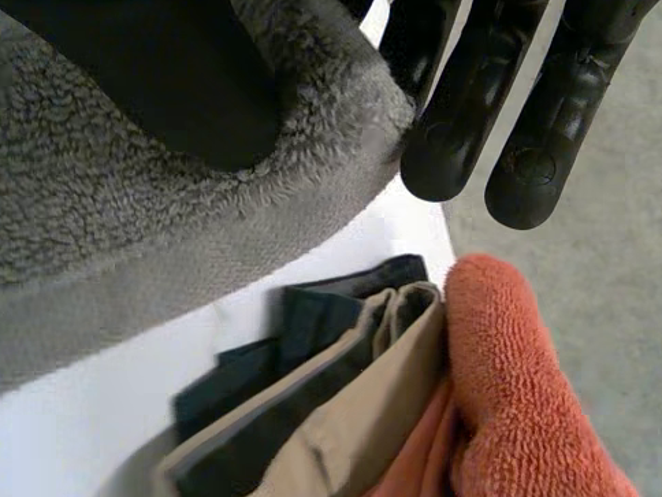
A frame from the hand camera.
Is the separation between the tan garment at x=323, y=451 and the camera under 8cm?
no

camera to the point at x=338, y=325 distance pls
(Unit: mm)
246mm

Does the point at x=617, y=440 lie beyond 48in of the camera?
no

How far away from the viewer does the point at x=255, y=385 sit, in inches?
9.4in

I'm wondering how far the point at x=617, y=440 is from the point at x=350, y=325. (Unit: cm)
50.3cm

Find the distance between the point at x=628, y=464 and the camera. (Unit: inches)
23.8in

